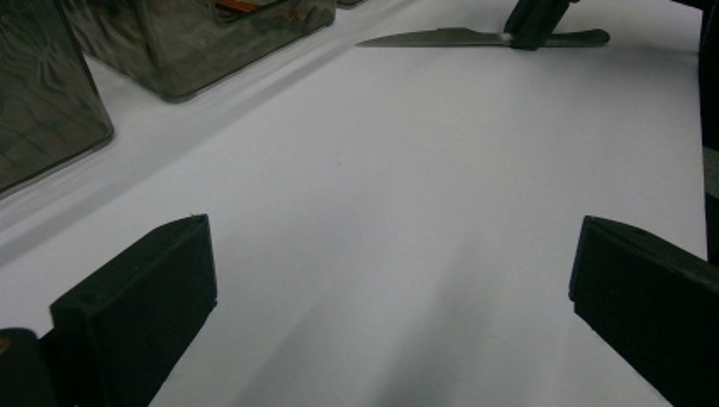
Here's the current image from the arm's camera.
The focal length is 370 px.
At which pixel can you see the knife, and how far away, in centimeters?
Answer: x=440, y=36, 29.0 cm
